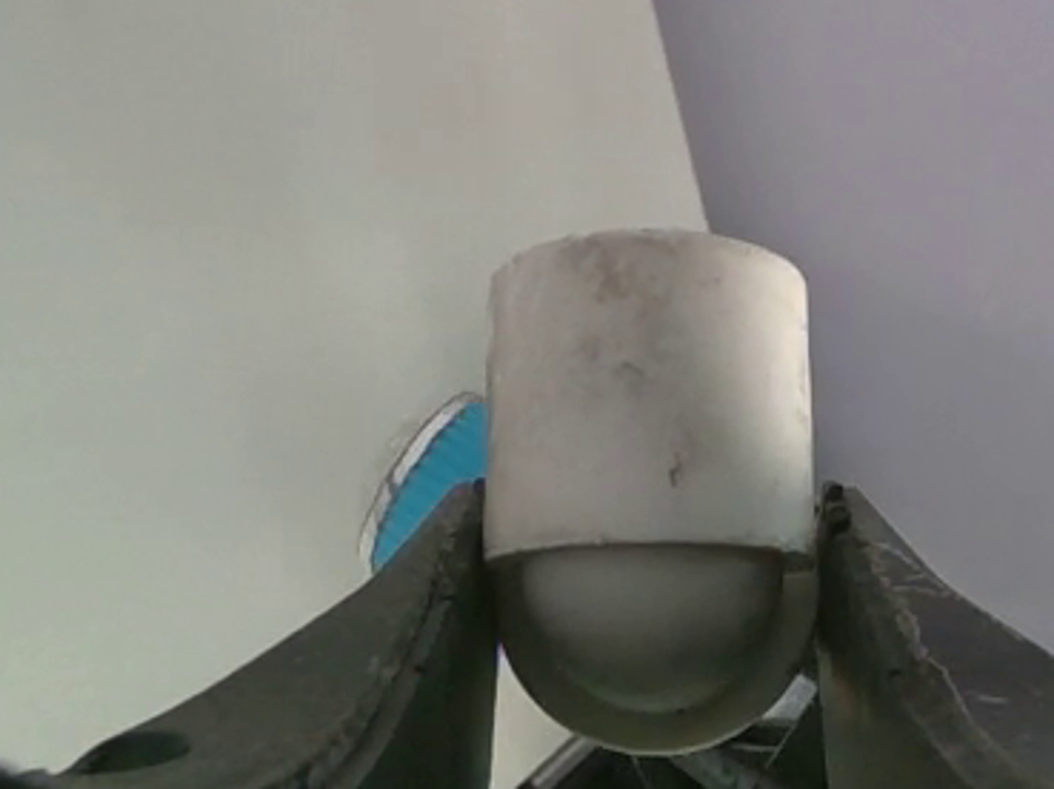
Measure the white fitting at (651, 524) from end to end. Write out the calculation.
True span ≈ 5.4 cm
Endpoints: (651, 232), (651, 750)
Span in pixels = 750 - 232 = 518 px
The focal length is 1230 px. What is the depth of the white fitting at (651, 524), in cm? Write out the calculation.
Depth = focal length × true span / span in pixels = 1230 × 5.4 / 518 = 12.8 cm
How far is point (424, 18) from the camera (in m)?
0.62
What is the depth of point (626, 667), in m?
0.12
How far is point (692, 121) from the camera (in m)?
0.89
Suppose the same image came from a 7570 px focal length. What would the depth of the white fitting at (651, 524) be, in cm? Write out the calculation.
Depth = focal length × true span / span in pixels = 7570 × 5.4 / 518 = 78.9 cm
